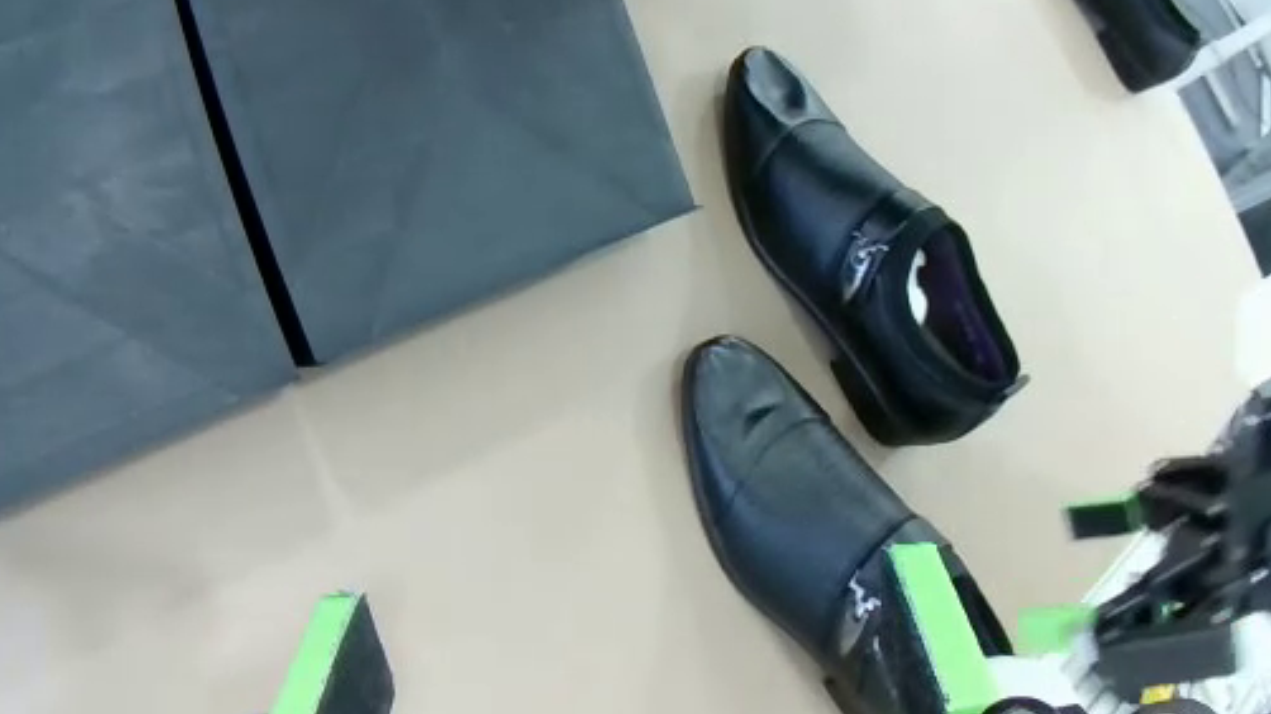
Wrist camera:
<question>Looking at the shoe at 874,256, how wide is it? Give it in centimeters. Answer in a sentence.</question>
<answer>The shoe at 874,256 is approximately 9.8 centimetres in width.</answer>
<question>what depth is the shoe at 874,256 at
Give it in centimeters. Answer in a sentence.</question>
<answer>From where the picture was taken, the shoe at 874,256 is about 50.1 centimetres away.</answer>
